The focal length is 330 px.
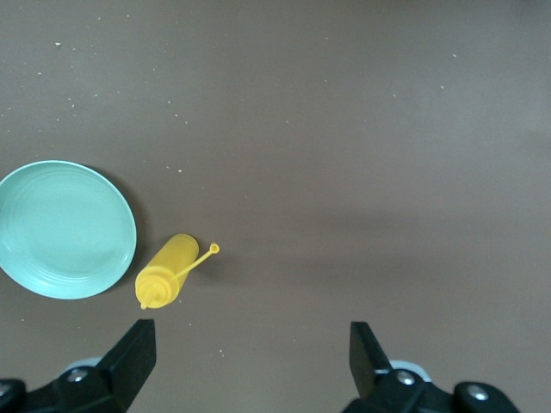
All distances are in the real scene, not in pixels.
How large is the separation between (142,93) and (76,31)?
0.110 meters

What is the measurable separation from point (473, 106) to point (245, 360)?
0.531 meters

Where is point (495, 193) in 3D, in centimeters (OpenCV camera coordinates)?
(34.4, -2.4, 52.2)

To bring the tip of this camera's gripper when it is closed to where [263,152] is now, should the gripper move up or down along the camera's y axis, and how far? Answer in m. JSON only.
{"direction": "up", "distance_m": 0.139}

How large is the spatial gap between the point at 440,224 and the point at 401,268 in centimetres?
9.1

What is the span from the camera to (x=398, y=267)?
0.533 m

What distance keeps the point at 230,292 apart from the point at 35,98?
0.383 metres

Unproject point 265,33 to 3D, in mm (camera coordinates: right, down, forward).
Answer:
(-17, -238, 450)

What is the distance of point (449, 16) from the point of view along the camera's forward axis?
1.526ft

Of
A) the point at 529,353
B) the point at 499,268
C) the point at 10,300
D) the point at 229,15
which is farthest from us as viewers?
the point at 529,353

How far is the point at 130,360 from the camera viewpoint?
0.124m

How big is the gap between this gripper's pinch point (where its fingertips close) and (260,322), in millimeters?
388

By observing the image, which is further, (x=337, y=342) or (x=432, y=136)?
(x=337, y=342)

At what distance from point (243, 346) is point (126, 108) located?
400 millimetres

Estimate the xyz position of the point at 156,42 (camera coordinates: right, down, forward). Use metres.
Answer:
(-0.162, -0.221, 0.441)

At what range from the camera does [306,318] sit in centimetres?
53.7

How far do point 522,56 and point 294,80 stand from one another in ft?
1.112

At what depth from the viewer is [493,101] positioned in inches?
19.42

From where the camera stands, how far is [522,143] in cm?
50.9

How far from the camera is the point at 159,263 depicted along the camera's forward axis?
372mm

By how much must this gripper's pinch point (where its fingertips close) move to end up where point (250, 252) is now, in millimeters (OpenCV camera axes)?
(-31, 8, 343)

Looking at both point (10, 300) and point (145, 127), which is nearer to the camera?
point (145, 127)

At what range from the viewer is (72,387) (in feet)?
0.325

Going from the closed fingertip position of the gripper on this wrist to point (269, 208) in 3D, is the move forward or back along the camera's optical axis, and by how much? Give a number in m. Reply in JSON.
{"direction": "forward", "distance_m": 0.332}

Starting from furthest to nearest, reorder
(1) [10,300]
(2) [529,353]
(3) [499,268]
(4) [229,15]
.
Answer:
(2) [529,353] > (3) [499,268] > (1) [10,300] > (4) [229,15]

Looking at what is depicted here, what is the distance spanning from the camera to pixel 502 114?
1.634ft

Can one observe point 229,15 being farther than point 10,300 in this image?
No
